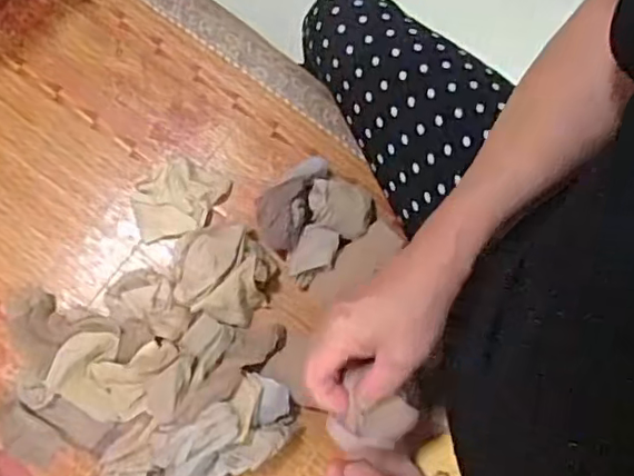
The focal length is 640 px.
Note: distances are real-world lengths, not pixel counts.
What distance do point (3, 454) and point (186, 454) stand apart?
0.181 meters

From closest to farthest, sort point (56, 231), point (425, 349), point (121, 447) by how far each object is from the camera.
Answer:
point (425, 349) < point (121, 447) < point (56, 231)

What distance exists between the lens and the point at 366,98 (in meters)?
0.594

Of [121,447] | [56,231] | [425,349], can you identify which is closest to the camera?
[425,349]

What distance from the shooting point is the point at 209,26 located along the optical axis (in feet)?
2.171

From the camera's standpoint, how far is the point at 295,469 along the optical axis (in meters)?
0.577

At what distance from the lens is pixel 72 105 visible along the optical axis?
2.106ft

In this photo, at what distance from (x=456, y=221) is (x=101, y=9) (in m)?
0.451

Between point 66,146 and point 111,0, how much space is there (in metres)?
0.159

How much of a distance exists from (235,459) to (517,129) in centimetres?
34.2

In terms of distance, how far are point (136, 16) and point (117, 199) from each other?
0.192m

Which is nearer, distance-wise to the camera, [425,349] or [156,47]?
[425,349]

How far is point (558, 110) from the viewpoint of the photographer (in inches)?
15.59

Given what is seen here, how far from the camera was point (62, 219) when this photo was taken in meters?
0.623

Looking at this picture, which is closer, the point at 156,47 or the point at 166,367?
the point at 166,367

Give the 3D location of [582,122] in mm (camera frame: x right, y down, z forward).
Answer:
(156, -68, 378)

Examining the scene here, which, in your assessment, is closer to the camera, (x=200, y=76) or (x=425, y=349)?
(x=425, y=349)

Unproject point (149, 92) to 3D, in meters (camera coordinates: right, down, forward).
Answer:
(-0.167, -0.145, 0.644)

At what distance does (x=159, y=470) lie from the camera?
0.559 metres

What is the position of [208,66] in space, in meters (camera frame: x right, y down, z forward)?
(-0.110, -0.174, 0.652)

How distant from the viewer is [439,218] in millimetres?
440

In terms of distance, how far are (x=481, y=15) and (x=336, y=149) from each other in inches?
51.33

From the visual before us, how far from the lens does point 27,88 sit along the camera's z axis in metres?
0.644
